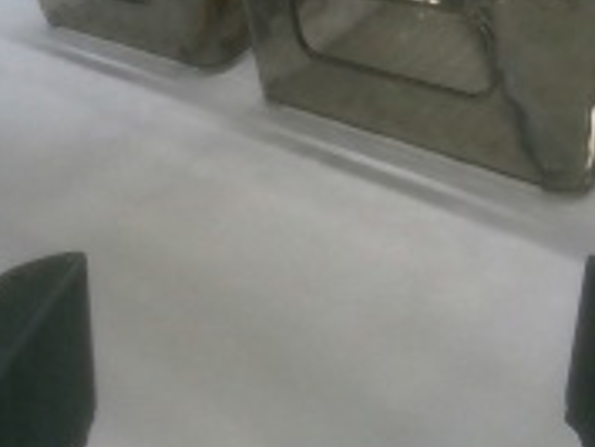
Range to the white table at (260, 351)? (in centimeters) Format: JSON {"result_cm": 22.8}
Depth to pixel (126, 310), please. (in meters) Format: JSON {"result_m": 0.249}
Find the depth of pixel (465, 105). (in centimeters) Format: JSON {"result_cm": 25.8}
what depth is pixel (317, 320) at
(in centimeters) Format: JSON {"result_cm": 23.3}
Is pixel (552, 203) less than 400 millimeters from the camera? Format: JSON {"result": true}
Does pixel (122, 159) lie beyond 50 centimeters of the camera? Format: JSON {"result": false}
